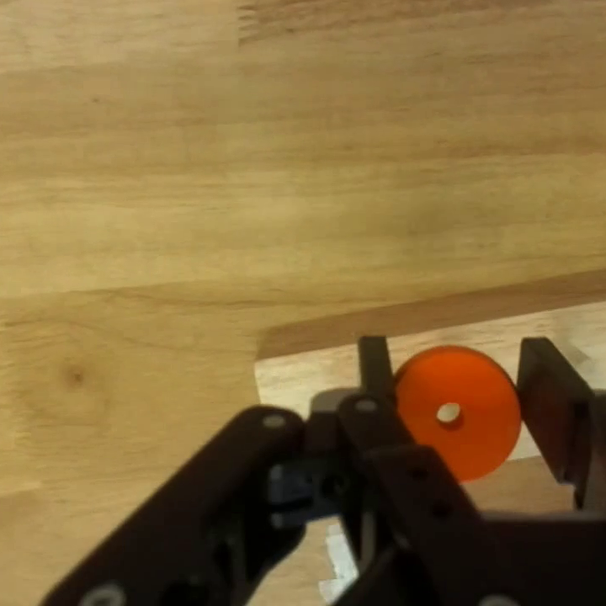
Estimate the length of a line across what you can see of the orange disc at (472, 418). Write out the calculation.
True span ≈ 3.8 cm
Opposite edges: (412, 358), (508, 454)
Apparent span = √((508 − 412)² + (454 − 358)²) = 136 px
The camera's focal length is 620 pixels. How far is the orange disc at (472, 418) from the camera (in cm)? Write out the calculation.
Depth = focal length × true span ÷ apparent span = 620 × 3.8 ÷ 136 = 17.3 cm
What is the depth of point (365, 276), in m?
0.23
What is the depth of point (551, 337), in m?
0.23
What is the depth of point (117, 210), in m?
0.22
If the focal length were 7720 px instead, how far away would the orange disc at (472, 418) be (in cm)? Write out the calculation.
Depth = focal length × true span ÷ apparent span = 7720 × 3.8 ÷ 136 = 215.7 cm
